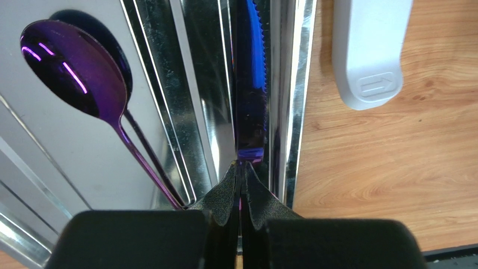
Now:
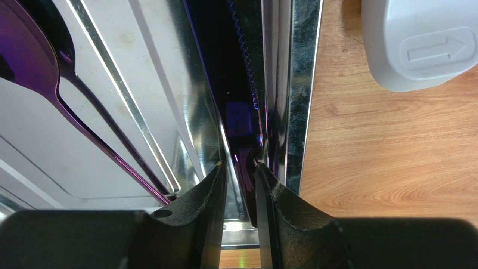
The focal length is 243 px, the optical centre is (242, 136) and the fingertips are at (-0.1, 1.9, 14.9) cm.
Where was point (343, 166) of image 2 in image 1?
[326, 169]
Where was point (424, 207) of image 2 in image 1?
[388, 201]
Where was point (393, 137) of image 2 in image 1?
[359, 144]
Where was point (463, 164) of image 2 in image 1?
[410, 162]
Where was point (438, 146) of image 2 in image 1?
[391, 149]
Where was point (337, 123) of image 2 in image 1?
[320, 135]
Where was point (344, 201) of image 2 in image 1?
[328, 200]
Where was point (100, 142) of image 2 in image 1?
[140, 158]
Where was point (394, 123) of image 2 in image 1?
[359, 133]
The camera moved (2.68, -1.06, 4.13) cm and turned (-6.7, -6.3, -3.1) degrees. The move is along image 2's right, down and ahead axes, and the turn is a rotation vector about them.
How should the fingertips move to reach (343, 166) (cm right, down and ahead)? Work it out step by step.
Match in image 1: (326, 169)
Lens distortion: small
Without the rotation = (326, 169) rotated by (6.7, 6.3, 3.1) degrees = (355, 147)
Parallax in y = 147 − 166 = -19 px
Pixels from centre = 147 − 136 = 11 px
Depth = (focal length × move down − pixels from centre × move ahead) / parallax = (243 × (-1.06) − 11 × 4.13) / (-19) = (-257.58 − 45.43) / (-19) = -303.01 / (-19) = 15.9 cm
Right of the camera = (x − centre x) × depth / focal length = (343 − 242) × 15.9 / 243 = 6.6 cm
Down from the camera = (y − centre y) × depth / focal length = (166 − 136) × 15.9 / 243 = 2.0 cm
From the fingertips = (right, down, depth) − fingertips = (6.6, 2.0, 15.9) − (-0.1, 1.9, 14.9) = (6.7, 0.1, 1.0) cm
Between the fingers? no
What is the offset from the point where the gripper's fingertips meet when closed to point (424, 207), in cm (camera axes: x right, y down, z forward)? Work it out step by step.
Match in image 1: (388, 201)
Lens distortion: small
Without the rotation = (388, 201) rotated by (6.7, 6.3, 3.1) degrees = (419, 184)
Parallax in y = 184 − 207 = -23 px
Pixels from centre = 184 − 136 = 48 px
Depth = (focal length × move down − pixels from centre × move ahead) / parallax = (243 × (-1.06) − 48 × 4.13) / (-23) = (-257.58 − 198.24) / (-23) = -455.82 / (-23) = 19.8 cm
Right of the camera ≈ 15.0 cm
Down from the camera ≈ 5.8 cm
From the fingertips = (right, down, depth) − fingertips = (15.0, 5.8, 19.8) − (-0.1, 1.9, 14.9) = (15.1, 3.9, 4.9) cm
Between the fingers? no
